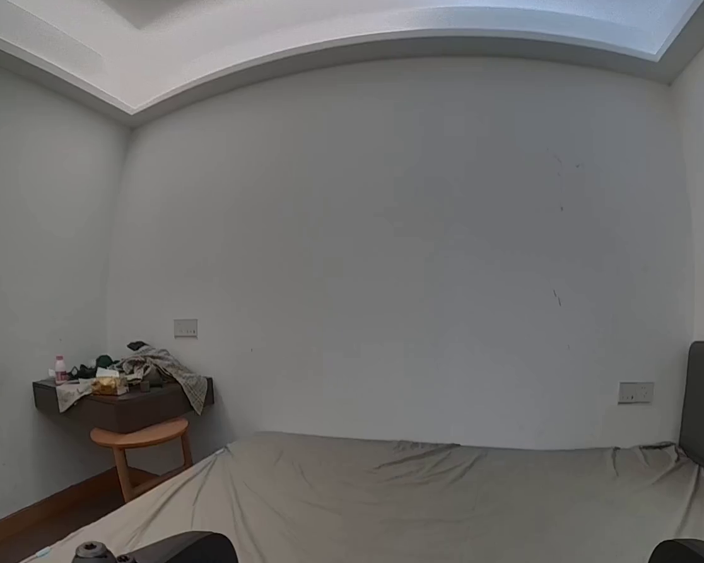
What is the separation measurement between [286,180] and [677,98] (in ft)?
6.575

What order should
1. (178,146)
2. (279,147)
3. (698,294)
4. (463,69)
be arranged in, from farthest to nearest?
(178,146) → (279,147) → (463,69) → (698,294)

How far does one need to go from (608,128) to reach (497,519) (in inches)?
66.63

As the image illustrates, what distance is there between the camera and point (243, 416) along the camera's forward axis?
1677 millimetres

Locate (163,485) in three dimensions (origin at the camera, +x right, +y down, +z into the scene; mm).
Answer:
(-686, 627, 1005)

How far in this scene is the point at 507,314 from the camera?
1.350 meters

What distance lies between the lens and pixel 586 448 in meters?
1.145

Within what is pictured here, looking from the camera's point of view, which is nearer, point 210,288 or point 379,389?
point 379,389

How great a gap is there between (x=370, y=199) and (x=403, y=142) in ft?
1.018

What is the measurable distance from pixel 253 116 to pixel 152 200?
779mm

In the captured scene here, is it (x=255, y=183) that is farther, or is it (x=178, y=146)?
(x=178, y=146)

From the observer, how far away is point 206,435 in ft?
5.728

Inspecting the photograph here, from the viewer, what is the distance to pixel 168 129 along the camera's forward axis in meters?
2.102

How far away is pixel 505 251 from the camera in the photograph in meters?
1.386

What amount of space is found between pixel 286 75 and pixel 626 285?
2.031 meters

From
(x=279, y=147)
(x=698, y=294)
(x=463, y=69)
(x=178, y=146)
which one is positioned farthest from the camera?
(x=178, y=146)

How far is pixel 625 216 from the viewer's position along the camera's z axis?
123.4 centimetres

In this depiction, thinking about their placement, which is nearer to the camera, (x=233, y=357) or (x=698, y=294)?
(x=698, y=294)

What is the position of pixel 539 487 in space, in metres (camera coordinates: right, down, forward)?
(0.575, 0.643, 0.887)

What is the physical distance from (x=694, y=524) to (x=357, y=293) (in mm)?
1485

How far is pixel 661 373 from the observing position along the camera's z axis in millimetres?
1089

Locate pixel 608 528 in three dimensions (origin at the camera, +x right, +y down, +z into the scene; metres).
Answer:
(0.627, 0.611, 0.584)

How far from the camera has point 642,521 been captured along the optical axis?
1.865 feet
